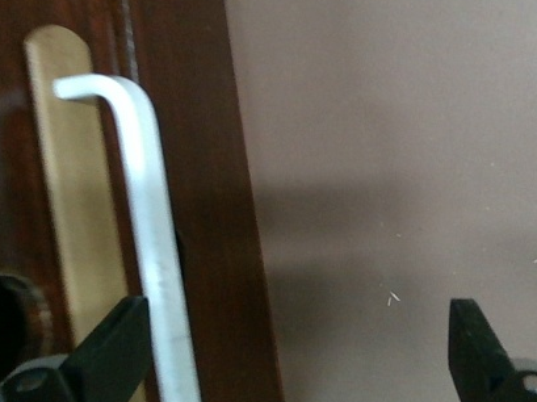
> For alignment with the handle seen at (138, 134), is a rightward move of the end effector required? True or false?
false
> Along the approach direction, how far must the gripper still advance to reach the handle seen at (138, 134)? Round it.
3 cm
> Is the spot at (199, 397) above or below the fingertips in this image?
below
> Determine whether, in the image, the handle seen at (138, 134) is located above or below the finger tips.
above
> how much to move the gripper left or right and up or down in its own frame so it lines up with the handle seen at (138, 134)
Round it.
left 6 cm / up 6 cm
